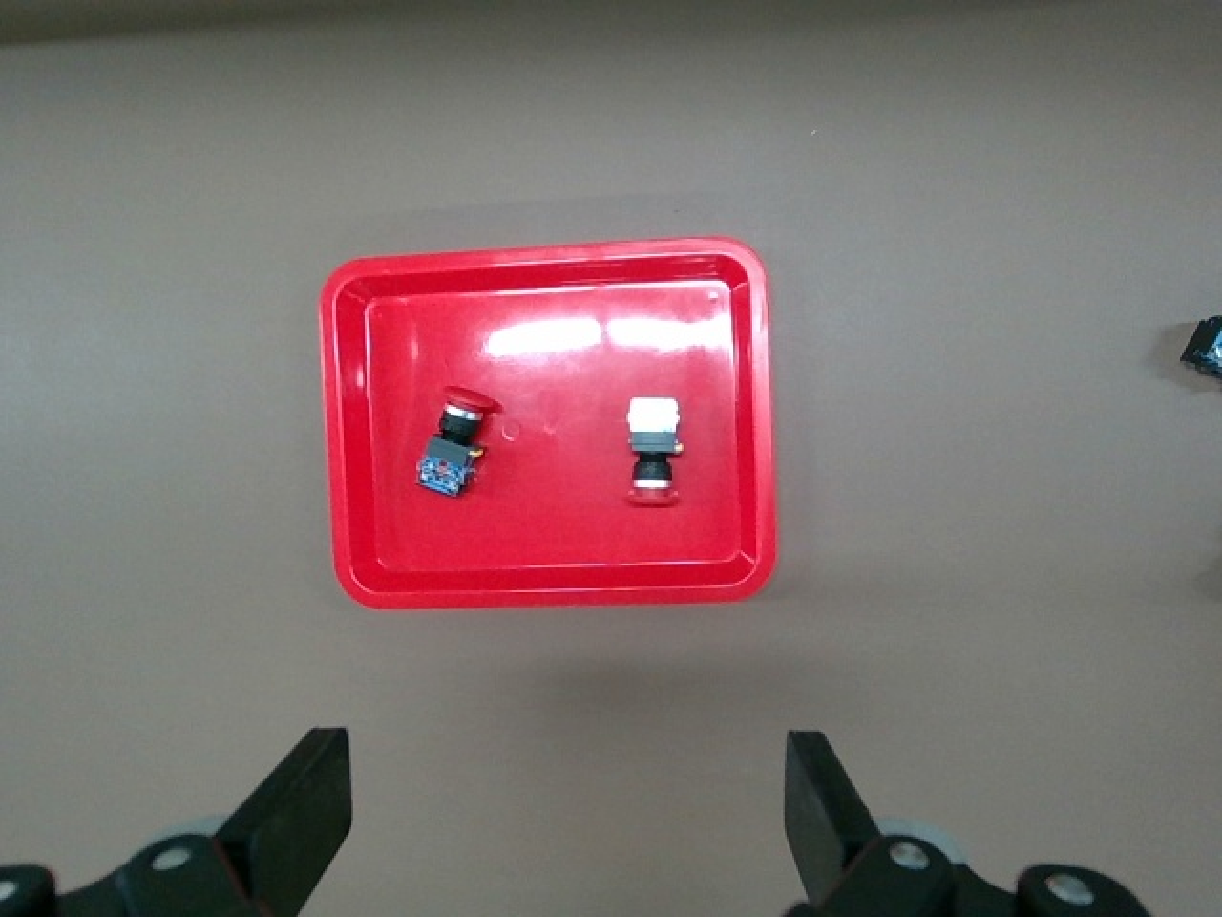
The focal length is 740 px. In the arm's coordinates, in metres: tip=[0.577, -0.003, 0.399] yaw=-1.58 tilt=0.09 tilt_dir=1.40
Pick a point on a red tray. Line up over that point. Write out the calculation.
Red tray: at (552, 556)
Going straight down, the gripper lands at: (650, 508)
Error right in the image ≈ -0.077 m
Error up in the image ≈ -0.038 m
Image right, in the arm's axes = (cos(yaw), sin(yaw)) = (cos(-1.58), sin(-1.58)) = (-0.009, -1.000)
Image up, in the arm's axes = (-sin(yaw), cos(yaw)) = (1.000, -0.009)
Move = error right * image right + error up * image up = -0.077 * (-0.009, -1.000) + (-0.038) * (1.000, -0.009) = (-0.037, 0.077) m
New position = tip + move = (0.577, -0.003) + (-0.037, 0.077) = (0.540, 0.074) m
Distance to move = sqrt((-0.037)^2 + 0.077^2) = 0.085 m
Lined up before the move (within 0.02 m)? 0.085 >= 0.02, so no
